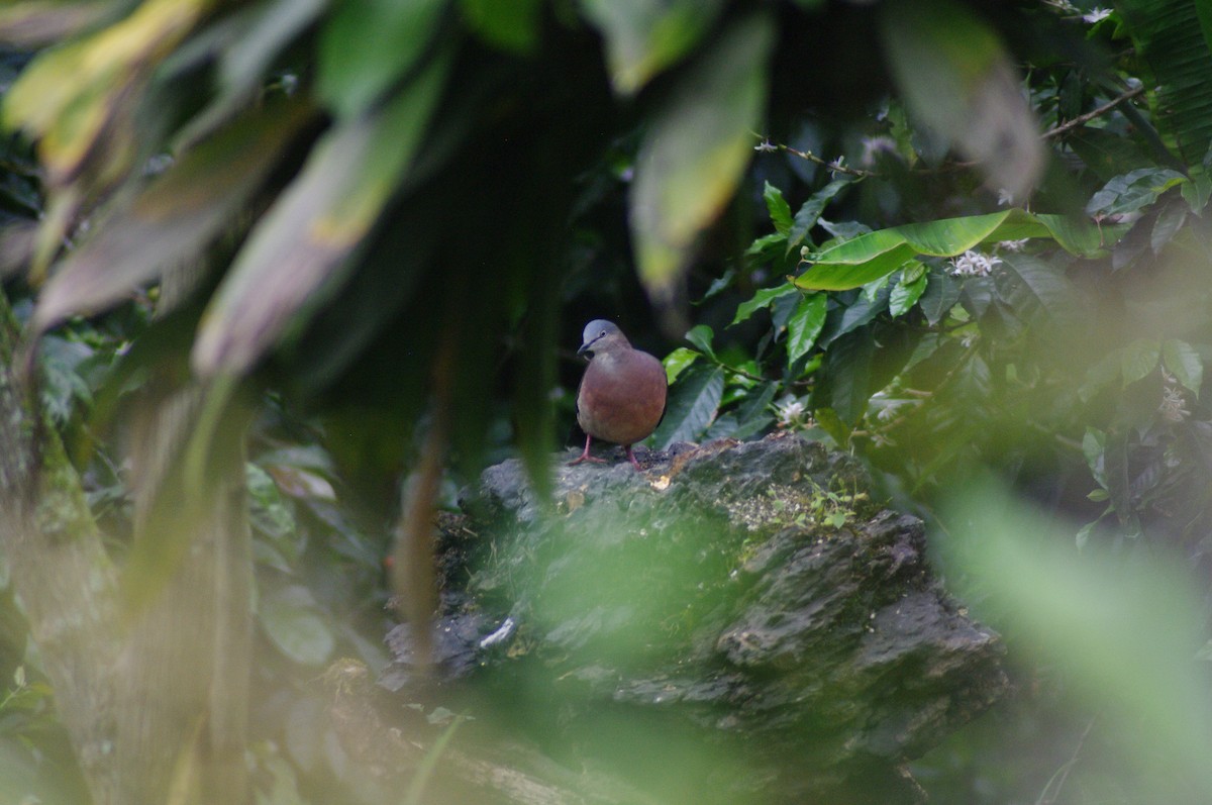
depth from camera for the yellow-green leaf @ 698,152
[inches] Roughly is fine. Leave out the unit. 36
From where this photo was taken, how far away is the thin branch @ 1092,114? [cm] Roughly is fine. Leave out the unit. 202
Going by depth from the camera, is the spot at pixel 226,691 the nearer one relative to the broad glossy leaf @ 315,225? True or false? false
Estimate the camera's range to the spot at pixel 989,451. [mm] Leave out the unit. 2231
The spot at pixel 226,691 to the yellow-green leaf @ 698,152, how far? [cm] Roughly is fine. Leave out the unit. 74
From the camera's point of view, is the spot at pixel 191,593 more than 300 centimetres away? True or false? false
